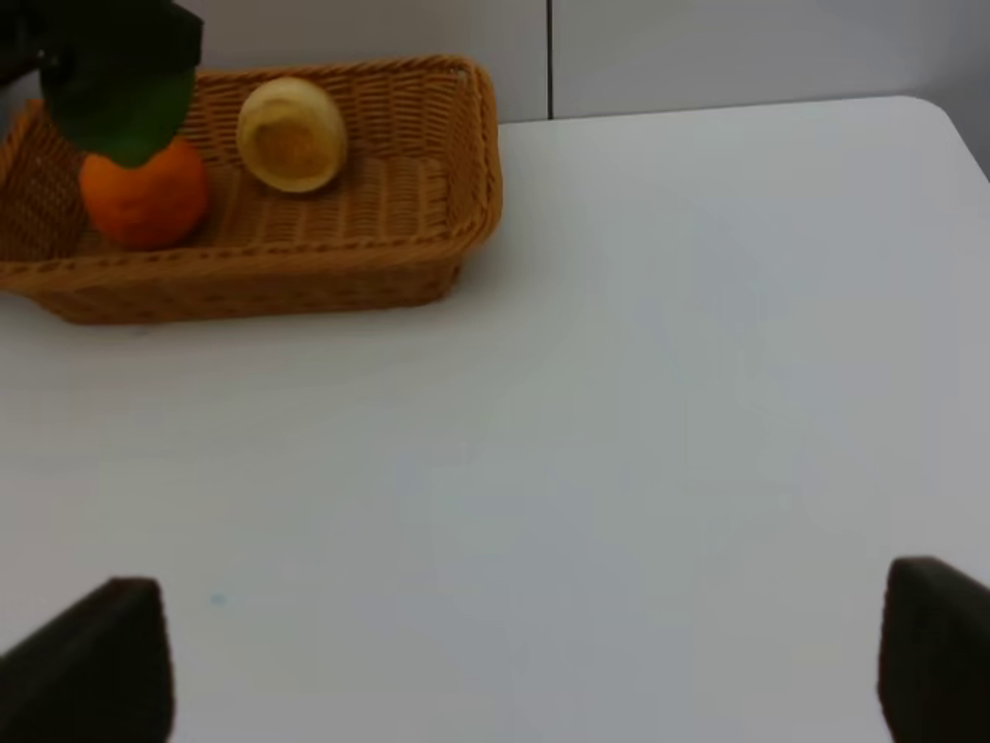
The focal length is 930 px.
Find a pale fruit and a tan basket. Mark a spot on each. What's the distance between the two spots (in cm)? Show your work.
Pale fruit: at (290, 124), depth ~ 56.6 cm
Tan basket: at (368, 263), depth ~ 47.9 cm
Offset across the image ~ 11.1 cm
Depth offset = 56.6 - 47.9 = 8.7 cm
Total distance = sqrt(offset across the image**2 + depth offset**2) = sqrt(11.1**2 + 8.7**2) = 14.1 cm
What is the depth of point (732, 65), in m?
0.643
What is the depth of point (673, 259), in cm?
55.3
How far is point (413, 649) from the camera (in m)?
0.396
